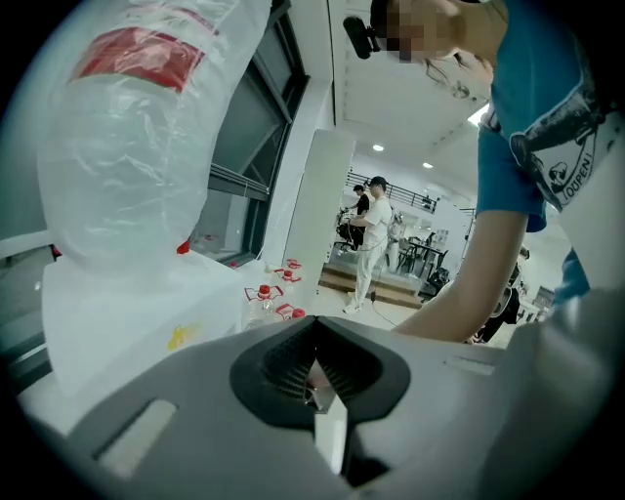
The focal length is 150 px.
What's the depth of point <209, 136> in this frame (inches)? The camera is separated from point <209, 136> by 5.5in.
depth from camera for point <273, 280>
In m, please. Point <273, 280> sits 1.043m from the camera.
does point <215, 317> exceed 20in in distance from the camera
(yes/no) no
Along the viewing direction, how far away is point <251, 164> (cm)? The camera sees point <251, 164> at a depth of 126.5cm.
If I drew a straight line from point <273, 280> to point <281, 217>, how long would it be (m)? Point <273, 280> and point <281, 217> are 0.639m apart.
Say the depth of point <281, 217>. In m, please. In this image, the depth of point <281, 217> is roughly 1.389m.
